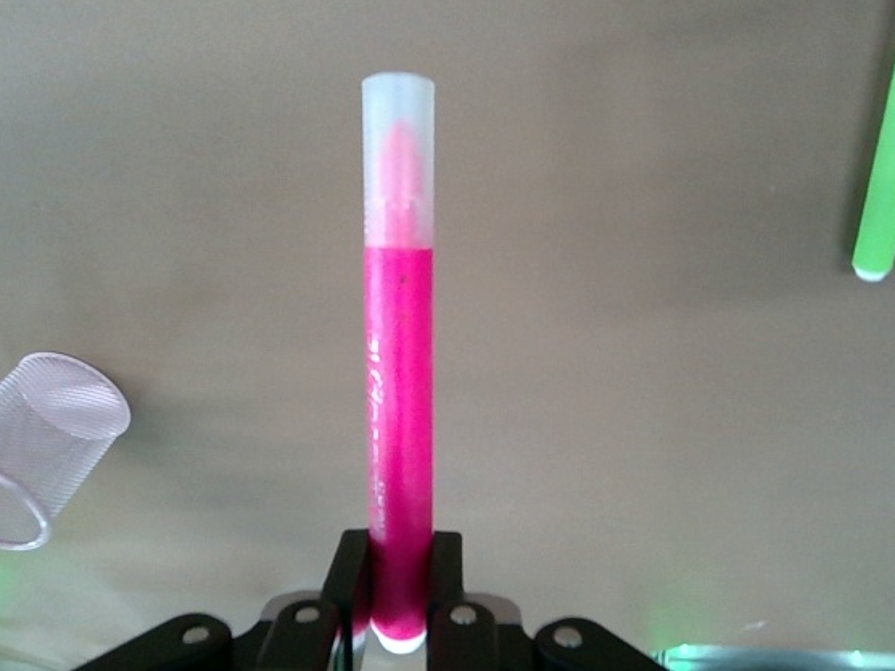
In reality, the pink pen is 0.014 m wide.
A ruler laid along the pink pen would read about 0.131 m.
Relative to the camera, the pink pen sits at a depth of 0.128 m.
